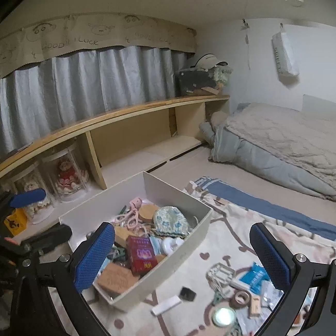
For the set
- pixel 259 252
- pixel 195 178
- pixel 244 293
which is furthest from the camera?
pixel 195 178

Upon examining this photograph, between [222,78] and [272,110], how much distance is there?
13.87 inches

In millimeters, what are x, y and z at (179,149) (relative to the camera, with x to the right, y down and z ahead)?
(61, -95, 819)

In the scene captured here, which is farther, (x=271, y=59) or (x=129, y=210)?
(x=271, y=59)

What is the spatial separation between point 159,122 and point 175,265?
80.5cm

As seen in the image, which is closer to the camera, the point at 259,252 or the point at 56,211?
the point at 259,252

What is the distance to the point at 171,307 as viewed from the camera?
218 millimetres

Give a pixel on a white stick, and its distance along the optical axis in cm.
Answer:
(166,305), 21.7 cm

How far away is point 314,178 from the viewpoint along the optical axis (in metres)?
0.424

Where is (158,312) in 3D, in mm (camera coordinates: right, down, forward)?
(-25, 259, 203)

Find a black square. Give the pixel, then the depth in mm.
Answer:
(187, 294), 236 mm

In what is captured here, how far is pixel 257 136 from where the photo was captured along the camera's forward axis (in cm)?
59.4

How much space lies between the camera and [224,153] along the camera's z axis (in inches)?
26.70

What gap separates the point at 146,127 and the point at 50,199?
614 mm

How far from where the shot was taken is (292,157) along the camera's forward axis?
0.504 meters

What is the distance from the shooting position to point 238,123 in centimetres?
65.2

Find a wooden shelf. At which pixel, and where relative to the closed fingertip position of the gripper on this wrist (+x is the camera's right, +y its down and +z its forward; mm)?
(130, 134), offset (-214, -223, 707)

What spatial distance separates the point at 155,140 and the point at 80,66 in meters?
0.605

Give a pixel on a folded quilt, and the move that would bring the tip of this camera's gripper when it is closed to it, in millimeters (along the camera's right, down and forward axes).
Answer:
(298, 155), offset (504, -106, 360)

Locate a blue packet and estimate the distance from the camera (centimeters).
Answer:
[254, 275], 24.0 centimeters

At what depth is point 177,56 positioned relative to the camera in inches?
36.58

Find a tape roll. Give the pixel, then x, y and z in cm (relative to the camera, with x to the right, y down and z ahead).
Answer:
(242, 298), at (13.8, 25.0, 20.6)

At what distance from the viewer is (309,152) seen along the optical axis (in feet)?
1.504
